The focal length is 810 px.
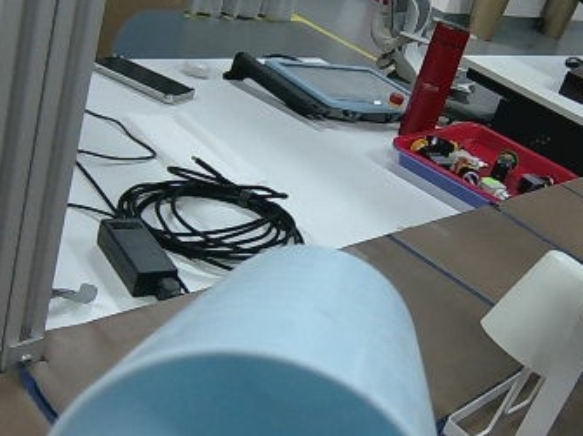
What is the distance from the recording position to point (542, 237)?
3.500 ft

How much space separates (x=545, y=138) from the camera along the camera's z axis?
219.7 centimetres

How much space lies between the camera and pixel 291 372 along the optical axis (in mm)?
210

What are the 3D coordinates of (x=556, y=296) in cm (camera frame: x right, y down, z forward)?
(20.0, 6.0, 59.4)

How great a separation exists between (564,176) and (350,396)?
4.420 feet

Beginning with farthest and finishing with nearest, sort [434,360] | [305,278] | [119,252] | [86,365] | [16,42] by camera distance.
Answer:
[119,252]
[434,360]
[86,365]
[16,42]
[305,278]

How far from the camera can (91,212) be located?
3.133 feet

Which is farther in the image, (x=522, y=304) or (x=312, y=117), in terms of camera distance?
(x=312, y=117)

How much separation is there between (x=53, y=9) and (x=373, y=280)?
0.323 metres

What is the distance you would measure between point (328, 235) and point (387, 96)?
0.590 m

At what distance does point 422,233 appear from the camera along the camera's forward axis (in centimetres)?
97.2

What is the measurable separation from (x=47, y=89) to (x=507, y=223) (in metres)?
0.735

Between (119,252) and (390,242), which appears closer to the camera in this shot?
(119,252)

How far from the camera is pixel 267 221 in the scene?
3.231 feet

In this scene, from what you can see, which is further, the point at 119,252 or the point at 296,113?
the point at 296,113

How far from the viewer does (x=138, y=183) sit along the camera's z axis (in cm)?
104.8

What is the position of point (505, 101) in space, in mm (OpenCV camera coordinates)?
(618, -338, 2284)

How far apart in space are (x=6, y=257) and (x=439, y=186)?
88.6cm

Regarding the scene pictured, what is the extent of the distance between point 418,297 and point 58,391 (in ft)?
1.275

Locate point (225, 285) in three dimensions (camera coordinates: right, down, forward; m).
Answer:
(-0.015, 0.016, 0.189)

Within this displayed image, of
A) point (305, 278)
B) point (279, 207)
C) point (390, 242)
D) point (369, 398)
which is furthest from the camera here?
point (279, 207)

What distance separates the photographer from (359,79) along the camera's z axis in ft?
5.318

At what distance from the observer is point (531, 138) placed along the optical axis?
2.235 m
